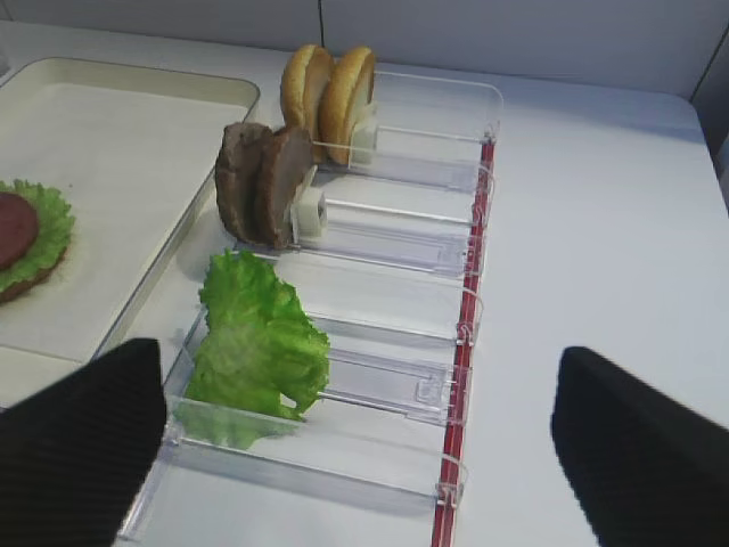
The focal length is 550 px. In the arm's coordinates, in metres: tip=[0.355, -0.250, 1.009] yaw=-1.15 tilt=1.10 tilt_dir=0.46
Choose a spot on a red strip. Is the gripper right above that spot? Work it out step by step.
Red strip: pixel (444, 523)
Where the gripper would land: below the picture
Gap right in the picture ≈ 0.024 m
Gap up in the picture ≈ 0.030 m
Picture right, in the arm's axes = (cos(yaw), sin(yaw)) = (cos(-1.15), sin(-1.15)) = (0.408, -0.913)
Picture up, in the arm's axes = (-sin(yaw), cos(yaw)) = (0.913, 0.408)
Move = gap right * picture right + gap up * picture up = 0.024 * (0.408, -0.913) + 0.030 * (0.913, 0.408) = (0.037, -0.010) m
New position = tip + move = (0.355, -0.250) + (0.037, -0.010) = (0.392, -0.260) m
Distance to move = sqrt(0.037^2 + (-0.010)^2) = 0.038 m
Lined up (within 0.02 m)? 0.038 >= 0.02, so no
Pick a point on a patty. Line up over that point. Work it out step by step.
Patty: pixel (18, 217)
Where the gripper would land: below the picture
Gap right in the picture ≈ -0.272 m
Gap up in the picture ≈ 0.236 m
Picture right, in the arm's axes = (cos(yaw), sin(yaw)) = (cos(-1.15), sin(-1.15)) = (0.408, -0.913)
Picture up, in the arm's axes = (-sin(yaw), cos(yaw)) = (0.913, 0.408)
Move = gap right * picture right + gap up * picture up = -0.272 * (0.408, -0.913) + 0.236 * (0.913, 0.408) = (0.104, 0.345) m
New position = tip + move = (0.355, -0.250) + (0.104, 0.345) = (0.459, 0.095) m
Distance to move = sqrt(0.104^2 + 0.345^2) = 0.360 m
Lined up before the move (within 0.02 m)? 0.360 >= 0.02, so no
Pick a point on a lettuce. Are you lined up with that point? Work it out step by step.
Lettuce: pixel (262, 353)
Where the gripper would land: below the picture
Gap right in the picture ≈ -0.071 m
Gap up in the picture ≈ 0.102 m
Picture right, in the arm's axes = (cos(yaw), sin(yaw)) = (cos(-1.15), sin(-1.15)) = (0.408, -0.913)
Picture up, in the arm's axes = (-sin(yaw), cos(yaw)) = (0.913, 0.408)
Move = gap right * picture right + gap up * picture up = -0.071 * (0.408, -0.913) + 0.102 * (0.913, 0.408) = (0.064, 0.106) m
New position = tip + move = (0.355, -0.250) + (0.064, 0.106) = (0.419, -0.144) m
Distance to move = sqrt(0.064^2 + 0.106^2) = 0.124 m
Lined up (within 0.02 m)? 0.124 >= 0.02, so no
